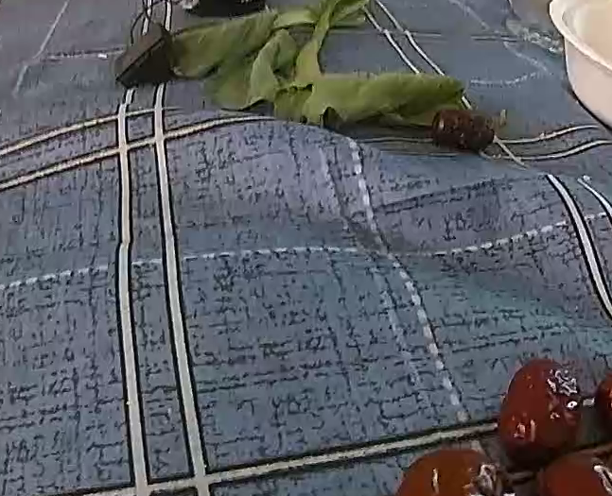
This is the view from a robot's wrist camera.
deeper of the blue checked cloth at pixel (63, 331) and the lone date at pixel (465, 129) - the lone date
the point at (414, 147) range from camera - 0.242 m
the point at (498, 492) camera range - 0.107 m
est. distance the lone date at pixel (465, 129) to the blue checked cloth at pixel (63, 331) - 0.183 m
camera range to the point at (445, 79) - 0.276 m
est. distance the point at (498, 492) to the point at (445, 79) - 0.218 m
